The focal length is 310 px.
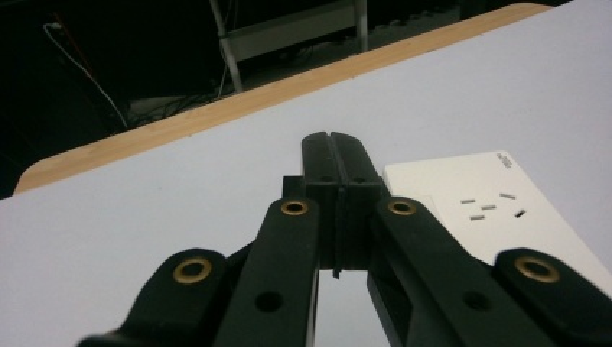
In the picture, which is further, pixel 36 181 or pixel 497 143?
pixel 36 181

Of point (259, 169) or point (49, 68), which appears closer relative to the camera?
point (259, 169)

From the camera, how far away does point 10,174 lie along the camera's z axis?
1.09 meters

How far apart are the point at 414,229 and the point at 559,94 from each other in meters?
0.33

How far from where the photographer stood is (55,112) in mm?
1210

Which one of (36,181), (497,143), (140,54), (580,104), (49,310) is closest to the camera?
(49,310)

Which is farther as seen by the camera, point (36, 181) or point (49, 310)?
point (36, 181)

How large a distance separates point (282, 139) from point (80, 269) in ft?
0.64

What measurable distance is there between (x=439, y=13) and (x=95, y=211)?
2.76 metres

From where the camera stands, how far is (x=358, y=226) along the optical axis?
8.7 cm

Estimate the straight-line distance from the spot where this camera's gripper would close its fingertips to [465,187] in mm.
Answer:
126

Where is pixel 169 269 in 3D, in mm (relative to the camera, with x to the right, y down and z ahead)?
(-27, 19, 61)

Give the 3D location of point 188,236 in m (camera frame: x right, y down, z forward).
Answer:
(-0.088, 0.047, 0.234)

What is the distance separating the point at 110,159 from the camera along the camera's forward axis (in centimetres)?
36.2

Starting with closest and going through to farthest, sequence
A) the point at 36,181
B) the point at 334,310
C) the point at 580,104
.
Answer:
the point at 334,310 → the point at 580,104 → the point at 36,181

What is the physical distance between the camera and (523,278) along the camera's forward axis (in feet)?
0.19

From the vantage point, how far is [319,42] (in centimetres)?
213.7

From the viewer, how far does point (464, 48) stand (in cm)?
40.6

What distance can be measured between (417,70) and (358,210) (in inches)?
13.56

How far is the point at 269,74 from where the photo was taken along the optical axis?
198.2 centimetres

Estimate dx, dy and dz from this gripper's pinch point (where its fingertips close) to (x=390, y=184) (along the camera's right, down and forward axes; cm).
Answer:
(4.7, 0.5, 9.8)

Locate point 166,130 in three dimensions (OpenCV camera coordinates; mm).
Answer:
(-175, -54, 393)

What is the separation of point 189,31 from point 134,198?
165.6 centimetres

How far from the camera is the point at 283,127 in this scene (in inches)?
12.88

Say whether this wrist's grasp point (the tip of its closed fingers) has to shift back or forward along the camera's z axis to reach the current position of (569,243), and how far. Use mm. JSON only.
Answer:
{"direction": "forward", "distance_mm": 48}

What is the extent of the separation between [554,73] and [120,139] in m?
0.51

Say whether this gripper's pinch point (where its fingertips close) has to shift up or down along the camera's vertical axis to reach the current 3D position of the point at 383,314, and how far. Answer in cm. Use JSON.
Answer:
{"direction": "down", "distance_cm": 3.3}
